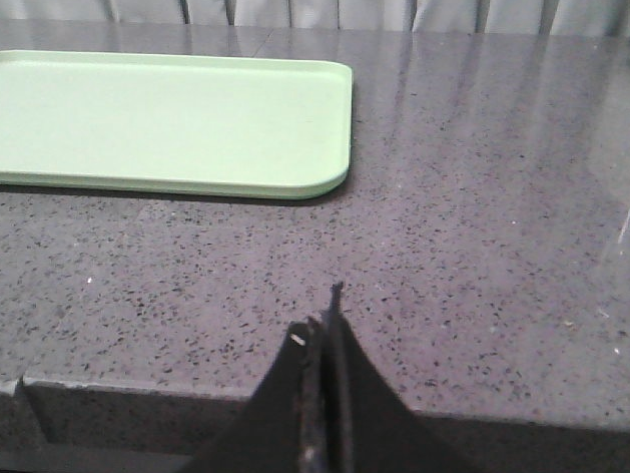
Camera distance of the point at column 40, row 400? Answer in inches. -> 7.2 inches.
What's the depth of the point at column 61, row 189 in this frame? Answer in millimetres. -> 295 millimetres.
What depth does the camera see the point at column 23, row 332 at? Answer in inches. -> 7.9 inches.
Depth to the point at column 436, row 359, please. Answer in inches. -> 7.6 inches.
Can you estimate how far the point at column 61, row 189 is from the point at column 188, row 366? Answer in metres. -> 0.168 metres.
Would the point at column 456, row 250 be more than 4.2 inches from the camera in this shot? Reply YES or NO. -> YES.
